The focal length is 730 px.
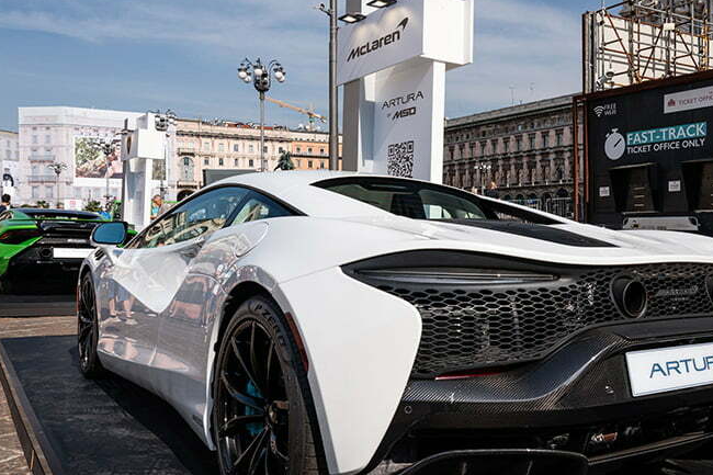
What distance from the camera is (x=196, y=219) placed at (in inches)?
129

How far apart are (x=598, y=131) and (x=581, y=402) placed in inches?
681

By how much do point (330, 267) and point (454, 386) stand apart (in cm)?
45

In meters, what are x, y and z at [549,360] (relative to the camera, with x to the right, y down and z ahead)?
(0.49, 0.31, 1.81)

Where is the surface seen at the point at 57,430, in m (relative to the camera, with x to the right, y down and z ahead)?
(-1.25, 0.81, 3.20)

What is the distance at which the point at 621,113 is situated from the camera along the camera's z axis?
17.2 m

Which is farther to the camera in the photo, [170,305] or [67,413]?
[67,413]

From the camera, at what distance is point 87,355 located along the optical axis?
169 inches

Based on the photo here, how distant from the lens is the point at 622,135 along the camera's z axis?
17.2 m

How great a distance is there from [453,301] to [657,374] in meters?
0.60

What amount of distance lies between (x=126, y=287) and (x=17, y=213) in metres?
6.54

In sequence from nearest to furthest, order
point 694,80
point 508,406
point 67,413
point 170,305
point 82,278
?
point 508,406 → point 170,305 → point 67,413 → point 82,278 → point 694,80

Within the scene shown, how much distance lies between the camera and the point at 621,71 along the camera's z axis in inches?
734

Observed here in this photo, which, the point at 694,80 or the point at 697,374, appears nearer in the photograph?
the point at 697,374

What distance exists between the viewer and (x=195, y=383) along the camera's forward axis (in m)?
2.58

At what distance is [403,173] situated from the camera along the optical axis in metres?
8.72

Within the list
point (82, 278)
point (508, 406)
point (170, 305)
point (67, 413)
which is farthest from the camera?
point (82, 278)

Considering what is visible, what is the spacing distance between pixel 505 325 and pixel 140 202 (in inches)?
703

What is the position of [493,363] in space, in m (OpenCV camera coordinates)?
(0.34, 0.31, 1.78)

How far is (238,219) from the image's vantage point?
2.77 m

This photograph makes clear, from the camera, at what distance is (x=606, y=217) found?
698 inches

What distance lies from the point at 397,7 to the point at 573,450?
7286mm

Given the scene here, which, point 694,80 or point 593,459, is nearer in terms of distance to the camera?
point 593,459
